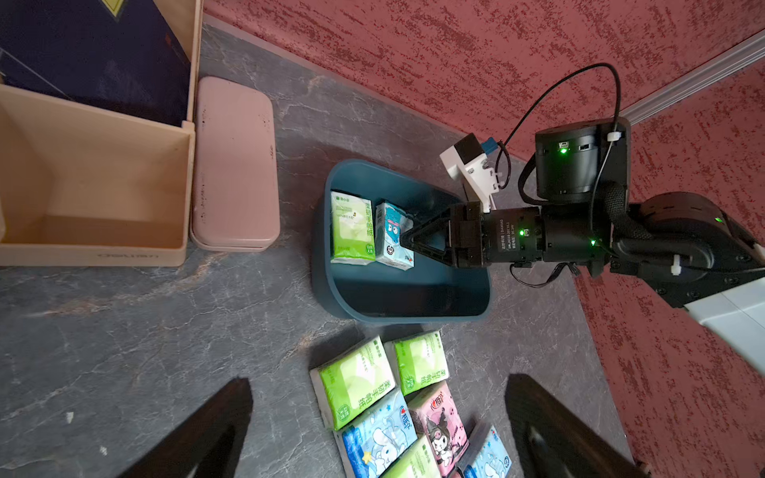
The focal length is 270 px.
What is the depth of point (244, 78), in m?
0.320
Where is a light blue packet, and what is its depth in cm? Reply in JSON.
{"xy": [389, 224], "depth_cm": 33.5}
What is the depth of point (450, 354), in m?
0.373
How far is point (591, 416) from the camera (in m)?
0.540
